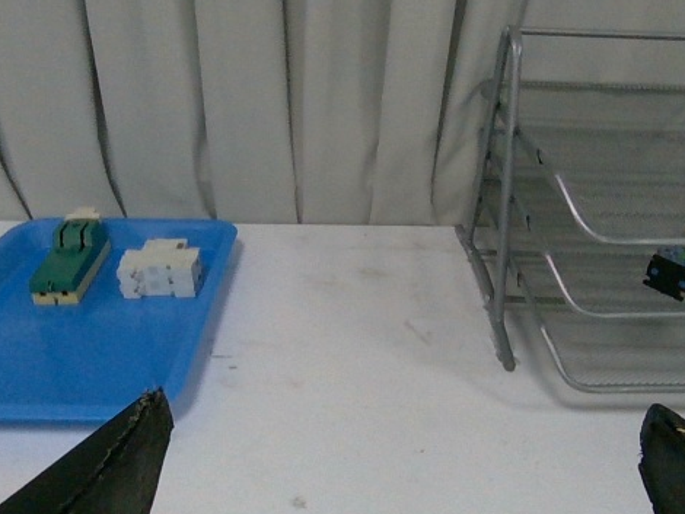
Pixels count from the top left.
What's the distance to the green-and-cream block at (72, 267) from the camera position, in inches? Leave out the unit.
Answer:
23.4
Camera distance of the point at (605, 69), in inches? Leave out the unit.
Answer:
25.2
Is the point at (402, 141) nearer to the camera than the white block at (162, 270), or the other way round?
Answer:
white block at (162, 270)
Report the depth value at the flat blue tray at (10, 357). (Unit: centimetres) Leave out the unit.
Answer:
51.6
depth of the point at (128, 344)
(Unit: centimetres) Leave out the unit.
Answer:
53.4
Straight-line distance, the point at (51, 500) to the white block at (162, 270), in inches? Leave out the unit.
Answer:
21.0
